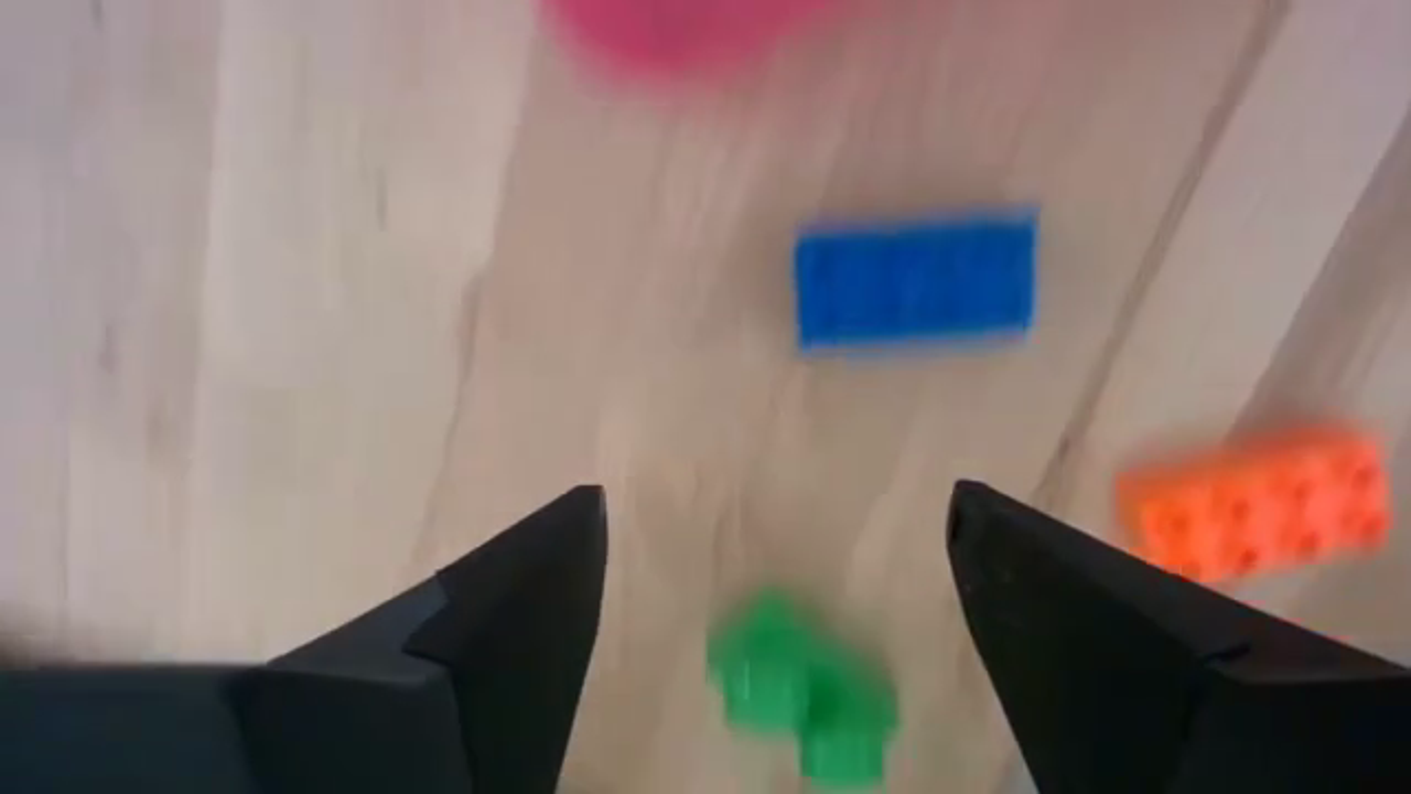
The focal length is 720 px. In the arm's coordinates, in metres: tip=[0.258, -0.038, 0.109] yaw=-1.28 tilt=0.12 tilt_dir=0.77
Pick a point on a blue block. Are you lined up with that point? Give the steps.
Blue block: pixel (909, 283)
Where the gripper would land: (767, 375)
Error right in the image ~ 0.038 m
Error up in the image ~ 0.030 m
Image right, in the arm's axes = (cos(yaw), sin(yaw)) = (cos(-1.28), sin(-1.28)) = (0.287, -0.958)
Image up, in the arm's axes = (-sin(yaw), cos(yaw)) = (0.958, 0.287)
Move = error right * image right + error up * image up = 0.038 * (0.287, -0.958) + 0.030 * (0.958, 0.287) = (0.040, -0.028) m
Goal = tip + move = (0.258, -0.038) + (0.040, -0.028) = (0.298, -0.066) m
Length of the move = sqrt(0.040**2 + (-0.028)**2) = 0.049 m
Lined up (within 0.02 m)? 0.049 >= 0.02, so no
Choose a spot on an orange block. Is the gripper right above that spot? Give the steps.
Orange block: pixel (1275, 503)
Where the gripper would land: (767, 375)
Error right in the image ~ 0.146 m
Error up in the image ~ -0.032 m
Image right, in the arm's axes = (cos(yaw), sin(yaw)) = (cos(-1.28), sin(-1.28)) = (0.287, -0.958)
Image up, in the arm's axes = (-sin(yaw), cos(yaw)) = (0.958, 0.287)
Move = error right * image right + error up * image up = 0.146 * (0.287, -0.958) + (-0.032) * (0.958, 0.287) = (0.011, -0.149) m
Goal = tip + move = (0.258, -0.038) + (0.011, -0.149) = (0.269, -0.187) m
Length of the move = sqrt(0.011**2 + (-0.149)**2) = 0.149 m
Lined up (within 0.02 m)? 0.149 >= 0.02, so no
